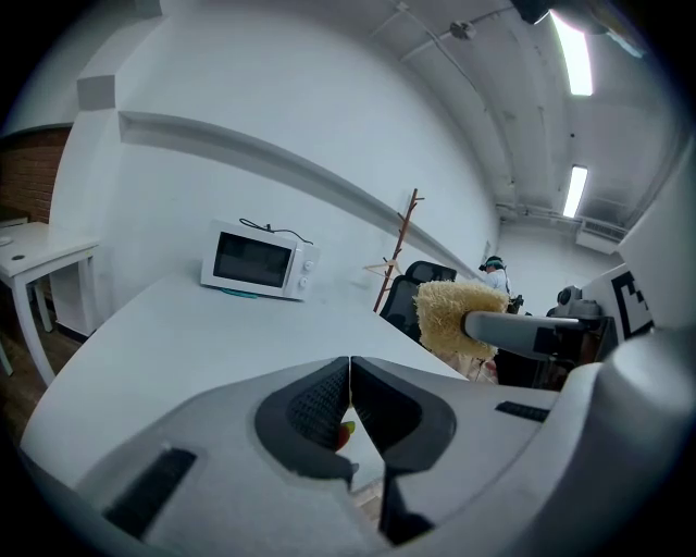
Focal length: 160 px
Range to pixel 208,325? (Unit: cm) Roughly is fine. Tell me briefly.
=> Pixel 208,325 sits 34 cm from the camera.
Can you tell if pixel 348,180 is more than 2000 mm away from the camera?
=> no
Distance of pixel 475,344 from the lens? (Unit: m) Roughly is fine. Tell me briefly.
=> Relative to the camera, pixel 475,344 sits at a depth of 0.12 m.
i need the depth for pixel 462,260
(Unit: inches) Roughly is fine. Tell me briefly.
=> Pixel 462,260 appears at a camera distance of 87 in.
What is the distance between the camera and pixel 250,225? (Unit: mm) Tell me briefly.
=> The distance from the camera to pixel 250,225 is 622 mm.
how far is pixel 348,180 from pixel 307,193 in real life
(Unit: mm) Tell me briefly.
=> The segment joining pixel 307,193 and pixel 348,180 has a length of 295 mm.
